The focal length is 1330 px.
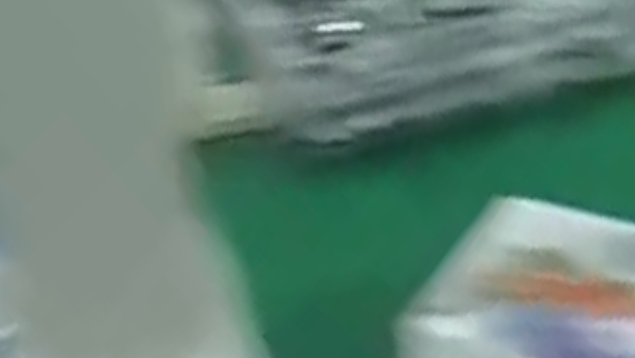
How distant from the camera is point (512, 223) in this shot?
22.55 inches

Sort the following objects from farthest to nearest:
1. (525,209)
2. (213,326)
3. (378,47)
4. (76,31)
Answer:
(378,47) > (76,31) > (525,209) > (213,326)

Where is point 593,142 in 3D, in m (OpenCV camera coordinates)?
(0.149, -0.020, 0.716)

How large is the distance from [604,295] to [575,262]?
0.105 feet

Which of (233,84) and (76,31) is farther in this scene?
(233,84)

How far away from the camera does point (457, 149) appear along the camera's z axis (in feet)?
2.312

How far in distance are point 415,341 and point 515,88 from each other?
24.9cm

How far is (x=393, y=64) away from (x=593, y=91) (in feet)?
0.379

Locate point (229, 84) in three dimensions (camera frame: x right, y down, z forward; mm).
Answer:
(-49, -53, 741)

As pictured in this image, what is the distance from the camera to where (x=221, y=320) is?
297 mm

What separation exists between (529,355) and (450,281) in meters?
0.055

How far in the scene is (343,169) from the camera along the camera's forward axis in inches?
27.03

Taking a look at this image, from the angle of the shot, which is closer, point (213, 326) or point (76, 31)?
point (213, 326)

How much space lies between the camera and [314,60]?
69.4 cm

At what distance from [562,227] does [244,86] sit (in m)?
0.228

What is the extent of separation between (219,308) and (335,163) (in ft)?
1.292

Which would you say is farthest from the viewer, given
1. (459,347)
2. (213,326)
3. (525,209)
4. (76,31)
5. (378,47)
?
(378,47)

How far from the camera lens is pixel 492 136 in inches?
28.02

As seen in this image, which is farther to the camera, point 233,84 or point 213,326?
point 233,84

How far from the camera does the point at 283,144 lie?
2.239 ft

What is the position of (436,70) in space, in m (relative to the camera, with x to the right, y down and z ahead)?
(0.065, -0.059, 0.720)

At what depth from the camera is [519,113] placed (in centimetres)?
72.2

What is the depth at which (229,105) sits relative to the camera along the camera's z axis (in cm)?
73.9
